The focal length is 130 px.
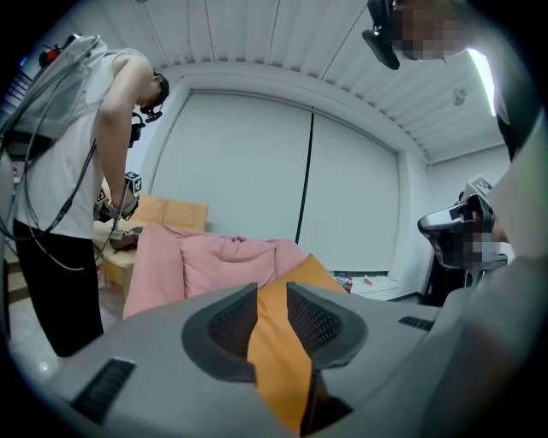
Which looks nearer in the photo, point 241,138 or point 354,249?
point 241,138

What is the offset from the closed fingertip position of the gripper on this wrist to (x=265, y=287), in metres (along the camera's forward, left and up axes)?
(0.253, 0.033, -0.151)

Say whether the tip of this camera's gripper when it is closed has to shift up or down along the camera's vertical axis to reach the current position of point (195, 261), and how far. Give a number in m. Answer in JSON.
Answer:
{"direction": "down", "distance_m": 0.069}

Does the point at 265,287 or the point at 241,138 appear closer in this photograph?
the point at 265,287

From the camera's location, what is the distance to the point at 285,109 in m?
1.40

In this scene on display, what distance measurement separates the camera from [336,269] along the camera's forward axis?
145.1cm

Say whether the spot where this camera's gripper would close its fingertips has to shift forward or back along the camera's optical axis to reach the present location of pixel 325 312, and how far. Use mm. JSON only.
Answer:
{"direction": "back", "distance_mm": 47}

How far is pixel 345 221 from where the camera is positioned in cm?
146.1

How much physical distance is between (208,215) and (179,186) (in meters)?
0.47

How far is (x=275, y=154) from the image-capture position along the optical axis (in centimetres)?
136.0

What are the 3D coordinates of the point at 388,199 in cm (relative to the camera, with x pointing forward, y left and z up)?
(158.6, -176.1, 31.7)

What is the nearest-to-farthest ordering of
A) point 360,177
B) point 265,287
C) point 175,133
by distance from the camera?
point 265,287 → point 175,133 → point 360,177

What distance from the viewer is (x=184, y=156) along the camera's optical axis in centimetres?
120.4

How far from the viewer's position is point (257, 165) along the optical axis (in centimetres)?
132.7

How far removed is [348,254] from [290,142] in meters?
1.56

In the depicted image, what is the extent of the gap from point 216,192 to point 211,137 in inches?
27.08

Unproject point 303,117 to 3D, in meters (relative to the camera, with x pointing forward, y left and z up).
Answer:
(1.427, -0.400, 1.369)

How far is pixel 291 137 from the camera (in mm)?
1394

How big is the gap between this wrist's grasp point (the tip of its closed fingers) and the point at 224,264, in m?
0.35

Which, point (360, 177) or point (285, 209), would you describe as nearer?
point (285, 209)

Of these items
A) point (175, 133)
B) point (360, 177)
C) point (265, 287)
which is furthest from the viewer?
point (360, 177)

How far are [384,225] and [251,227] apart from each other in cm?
189.1

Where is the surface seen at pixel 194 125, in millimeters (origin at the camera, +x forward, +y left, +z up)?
(1223, 961, 1166)

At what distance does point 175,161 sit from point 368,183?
8.079 ft

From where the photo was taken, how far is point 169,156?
3.846ft

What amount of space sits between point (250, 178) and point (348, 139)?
4.977ft

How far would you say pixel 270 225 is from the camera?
133.6 cm
